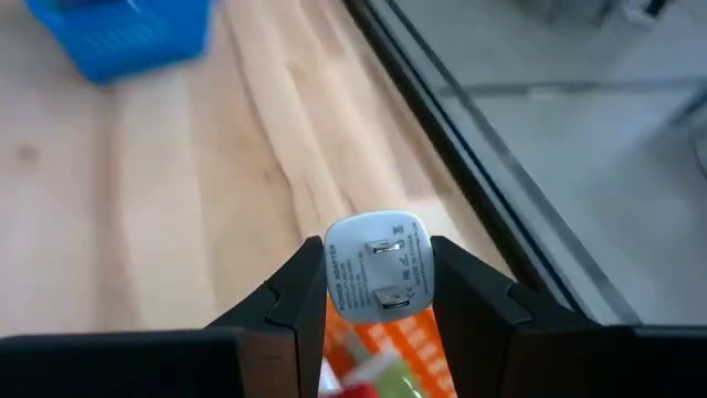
Of pixel [602, 258] and pixel [343, 239], which sits deeper in the scene?
=> pixel [602, 258]
Could you figure out which of pixel [203, 94] and pixel [577, 88] is farther away?
=> pixel [577, 88]
is the camera less than 8.4 inches away from pixel [426, 251]
Yes or no?
=> yes
Camera-to-pixel [181, 265] range in inches?
=> about 7.8 inches
How far is pixel [426, 251] from pixel [577, 88] in inches?
=> about 103.5 inches
